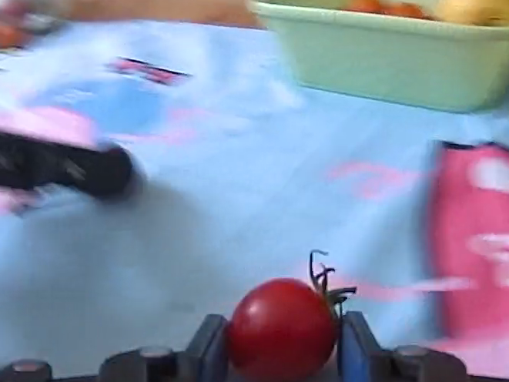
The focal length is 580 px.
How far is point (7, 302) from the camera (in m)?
0.20
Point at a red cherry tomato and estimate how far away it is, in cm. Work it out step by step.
Position in the image: (283, 329)
Opposite edges: (236, 309), (329, 356)
Span in the image = sqrt((329 - 236)^2 + (356 - 309)^2) = 104 px
Real span ≈ 2.5 cm
Depth = focal length * real span / span in the image = 580 * 2.5 / 104 = 13.9 cm
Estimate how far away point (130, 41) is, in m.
0.49
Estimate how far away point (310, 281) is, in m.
0.20
